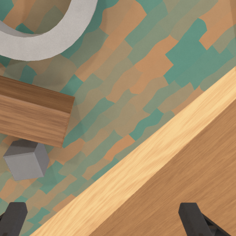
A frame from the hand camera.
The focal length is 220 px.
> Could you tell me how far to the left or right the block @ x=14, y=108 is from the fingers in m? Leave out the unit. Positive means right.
-0.069
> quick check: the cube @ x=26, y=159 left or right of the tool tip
left
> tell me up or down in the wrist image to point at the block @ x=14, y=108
up
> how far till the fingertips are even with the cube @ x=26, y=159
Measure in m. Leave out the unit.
0.093
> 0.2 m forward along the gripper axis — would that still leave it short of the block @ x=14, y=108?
No
